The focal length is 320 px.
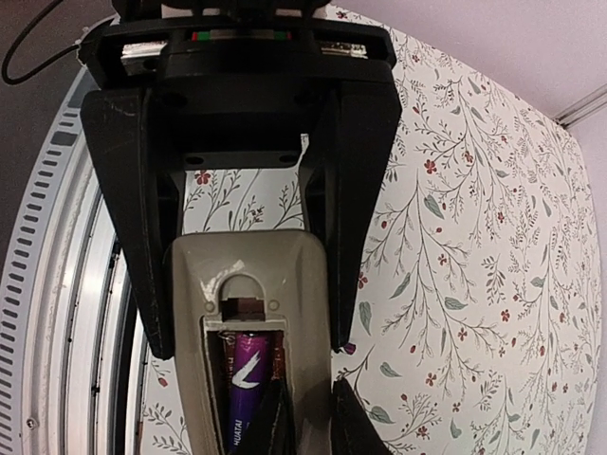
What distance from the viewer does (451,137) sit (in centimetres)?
38.2

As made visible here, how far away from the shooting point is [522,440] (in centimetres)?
30.1

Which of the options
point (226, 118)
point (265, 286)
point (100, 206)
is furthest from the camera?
point (100, 206)

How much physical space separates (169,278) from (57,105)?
0.31m

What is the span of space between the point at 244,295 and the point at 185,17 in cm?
8.4

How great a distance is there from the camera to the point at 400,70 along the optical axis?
1.274 feet

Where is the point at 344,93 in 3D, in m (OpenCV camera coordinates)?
(0.011, -0.036, 0.083)

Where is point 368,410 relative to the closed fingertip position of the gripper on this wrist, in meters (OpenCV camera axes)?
(0.058, 0.121, 0.171)

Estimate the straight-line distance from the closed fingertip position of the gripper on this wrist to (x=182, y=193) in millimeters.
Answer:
89

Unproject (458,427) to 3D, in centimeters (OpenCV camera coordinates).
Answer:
(17.0, 22.5, 28.2)

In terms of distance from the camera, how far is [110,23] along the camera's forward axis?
0.949 ft

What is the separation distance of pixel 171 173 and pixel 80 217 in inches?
7.95

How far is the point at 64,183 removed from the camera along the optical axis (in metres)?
0.24

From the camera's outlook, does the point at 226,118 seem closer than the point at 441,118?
Yes

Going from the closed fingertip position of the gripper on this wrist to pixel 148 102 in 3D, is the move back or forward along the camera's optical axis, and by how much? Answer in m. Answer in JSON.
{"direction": "back", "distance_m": 0.020}

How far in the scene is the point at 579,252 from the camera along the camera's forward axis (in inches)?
16.61

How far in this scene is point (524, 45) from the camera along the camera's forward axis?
42.7cm

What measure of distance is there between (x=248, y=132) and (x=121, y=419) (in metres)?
0.25

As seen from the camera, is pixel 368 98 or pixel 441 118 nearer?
pixel 368 98

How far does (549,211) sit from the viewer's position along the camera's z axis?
0.41 m

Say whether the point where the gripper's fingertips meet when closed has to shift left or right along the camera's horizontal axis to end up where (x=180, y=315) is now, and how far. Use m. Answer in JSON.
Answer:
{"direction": "left", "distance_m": 0.036}

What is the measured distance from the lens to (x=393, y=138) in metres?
0.09

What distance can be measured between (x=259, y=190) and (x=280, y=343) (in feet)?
0.71

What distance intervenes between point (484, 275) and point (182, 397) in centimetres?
35.8

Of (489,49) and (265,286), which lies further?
(489,49)

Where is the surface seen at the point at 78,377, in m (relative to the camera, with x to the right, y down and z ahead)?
(-0.190, 0.127, 0.203)

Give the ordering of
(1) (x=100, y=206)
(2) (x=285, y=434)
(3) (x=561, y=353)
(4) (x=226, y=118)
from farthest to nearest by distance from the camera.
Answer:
(3) (x=561, y=353) > (1) (x=100, y=206) > (4) (x=226, y=118) > (2) (x=285, y=434)
